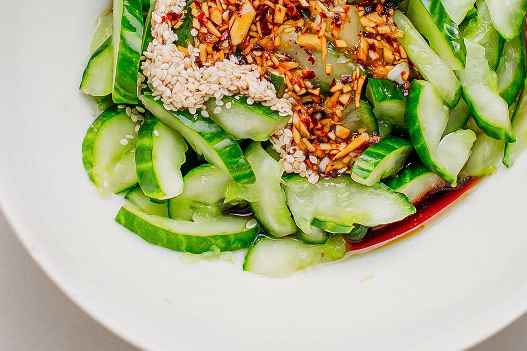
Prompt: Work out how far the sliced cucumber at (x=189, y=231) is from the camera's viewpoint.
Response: The distance between the lens and the sliced cucumber at (x=189, y=231) is 37.7 cm.

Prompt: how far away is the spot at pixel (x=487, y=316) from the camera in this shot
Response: Measured from the camera, the spot at pixel (x=487, y=316) is 35.4 cm away.

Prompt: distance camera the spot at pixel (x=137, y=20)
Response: The spot at pixel (x=137, y=20) appears at a camera distance of 37.5 cm.

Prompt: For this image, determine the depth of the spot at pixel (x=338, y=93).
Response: Measured from the camera, the spot at pixel (x=338, y=93) is 37.7 cm away.

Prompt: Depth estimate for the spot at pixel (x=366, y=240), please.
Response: The range from the camera to the spot at pixel (x=366, y=240) is 39.4 cm.

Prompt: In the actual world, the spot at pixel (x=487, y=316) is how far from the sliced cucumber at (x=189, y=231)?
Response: Measured in 3D, the distance from the spot at pixel (x=487, y=316) to the sliced cucumber at (x=189, y=231) is 11.6 cm.

